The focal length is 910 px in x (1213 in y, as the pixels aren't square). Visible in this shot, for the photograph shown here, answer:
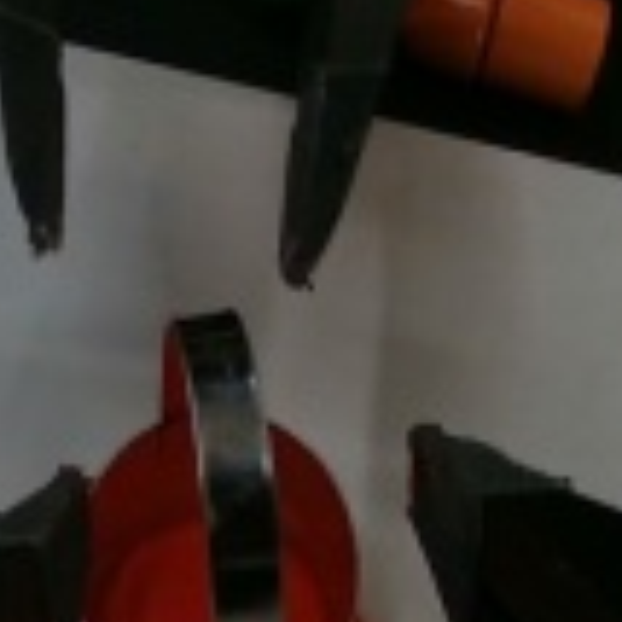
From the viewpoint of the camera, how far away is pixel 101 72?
35.2cm

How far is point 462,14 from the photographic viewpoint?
365 millimetres

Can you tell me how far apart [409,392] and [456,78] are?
0.444 feet

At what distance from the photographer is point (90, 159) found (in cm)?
32.3

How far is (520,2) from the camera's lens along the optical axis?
1.188 feet

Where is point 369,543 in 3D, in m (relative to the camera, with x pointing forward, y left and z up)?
(0.253, -0.016, -0.048)

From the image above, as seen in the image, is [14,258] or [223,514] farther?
[14,258]

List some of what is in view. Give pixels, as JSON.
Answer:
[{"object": "cutter", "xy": [229, 572]}]

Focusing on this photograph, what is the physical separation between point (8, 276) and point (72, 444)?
57 millimetres

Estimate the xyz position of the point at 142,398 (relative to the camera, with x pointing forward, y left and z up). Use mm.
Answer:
(268, 50, -19)

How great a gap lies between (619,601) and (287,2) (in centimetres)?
32.7

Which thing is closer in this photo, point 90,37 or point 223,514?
point 223,514

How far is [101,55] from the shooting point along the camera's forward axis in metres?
0.359

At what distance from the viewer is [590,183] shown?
35.6 cm

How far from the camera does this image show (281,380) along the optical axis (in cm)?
28.1

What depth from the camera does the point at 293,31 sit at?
1.285 ft

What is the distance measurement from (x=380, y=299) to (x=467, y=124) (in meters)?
0.091

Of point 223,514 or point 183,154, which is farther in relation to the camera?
point 183,154
